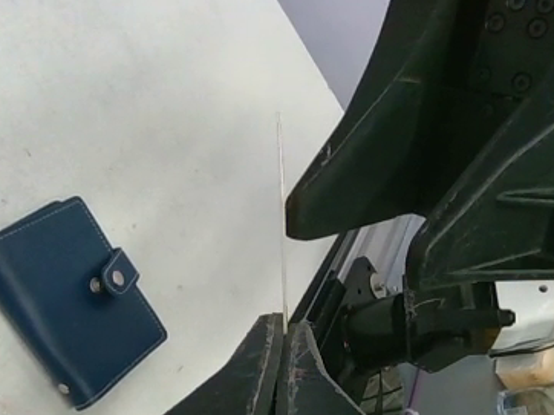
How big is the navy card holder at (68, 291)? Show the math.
Real span ≈ 10.3 cm
Edges: (19, 222), (128, 371)
Apparent span = √((128 - 19)² + (371 - 222)²) = 185 px
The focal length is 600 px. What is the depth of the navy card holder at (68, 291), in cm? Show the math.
Distance from the camera = focal length × real span / apparent span = 600 × 10.3 / 185 = 33.4 cm
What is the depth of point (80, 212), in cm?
35.6
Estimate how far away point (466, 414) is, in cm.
72.7
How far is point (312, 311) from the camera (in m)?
0.535
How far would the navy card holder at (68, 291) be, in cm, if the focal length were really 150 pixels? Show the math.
Distance from the camera = focal length × real span / apparent span = 150 × 10.3 / 185 = 8.4 cm
